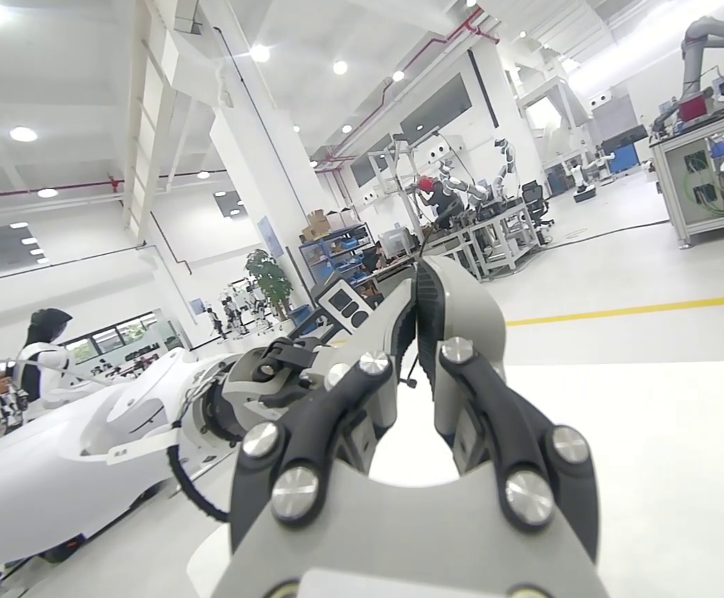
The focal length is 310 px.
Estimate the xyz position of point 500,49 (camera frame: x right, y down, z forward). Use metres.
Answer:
(3.041, -5.509, 5.946)

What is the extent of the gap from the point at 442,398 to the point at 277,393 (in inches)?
5.30

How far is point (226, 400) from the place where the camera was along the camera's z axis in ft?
0.81

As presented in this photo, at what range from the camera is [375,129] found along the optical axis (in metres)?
7.42

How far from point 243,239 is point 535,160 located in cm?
693.6

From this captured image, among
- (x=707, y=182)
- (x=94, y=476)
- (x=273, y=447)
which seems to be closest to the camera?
(x=273, y=447)

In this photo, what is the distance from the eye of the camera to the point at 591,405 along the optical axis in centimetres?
45.0

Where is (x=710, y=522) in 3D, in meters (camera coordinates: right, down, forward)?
(0.335, 0.215, 0.256)

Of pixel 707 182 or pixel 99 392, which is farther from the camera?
pixel 707 182

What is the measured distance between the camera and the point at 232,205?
307.02 inches

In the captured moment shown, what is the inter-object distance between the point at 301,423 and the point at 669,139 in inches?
138.52

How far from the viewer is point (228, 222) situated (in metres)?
7.76

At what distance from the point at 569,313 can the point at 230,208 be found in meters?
7.64

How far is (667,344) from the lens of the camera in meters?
1.38

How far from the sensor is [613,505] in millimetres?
316

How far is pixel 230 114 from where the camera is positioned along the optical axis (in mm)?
4969

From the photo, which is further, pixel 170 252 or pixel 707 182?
pixel 170 252
